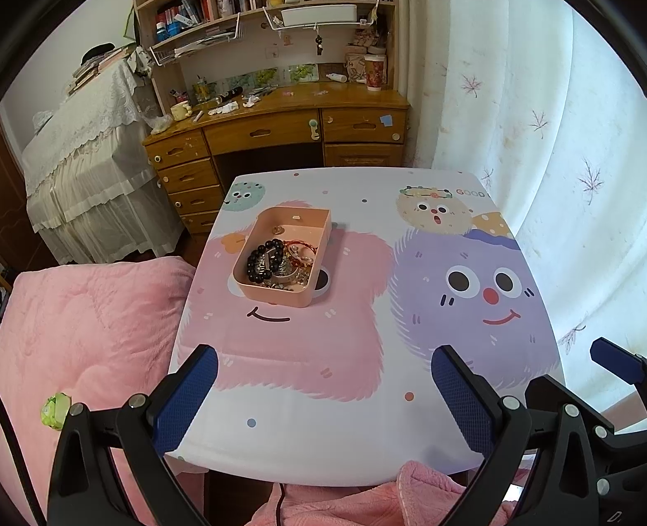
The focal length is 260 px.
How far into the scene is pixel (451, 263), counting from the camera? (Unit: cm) 41.9 cm.
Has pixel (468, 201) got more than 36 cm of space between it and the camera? Yes
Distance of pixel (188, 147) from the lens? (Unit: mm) About 941 mm.
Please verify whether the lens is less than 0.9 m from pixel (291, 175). Yes
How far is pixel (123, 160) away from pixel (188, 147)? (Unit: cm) My estimate is 37.7 cm.
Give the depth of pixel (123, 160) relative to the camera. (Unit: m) 0.881 m or so.
